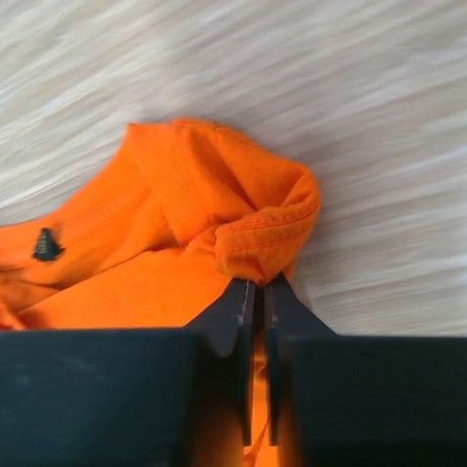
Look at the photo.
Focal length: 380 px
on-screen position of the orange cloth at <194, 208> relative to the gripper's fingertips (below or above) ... above
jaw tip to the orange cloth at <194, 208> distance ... 3.8 centimetres
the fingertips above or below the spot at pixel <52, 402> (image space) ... above
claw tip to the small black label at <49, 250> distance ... 10.6 centimetres
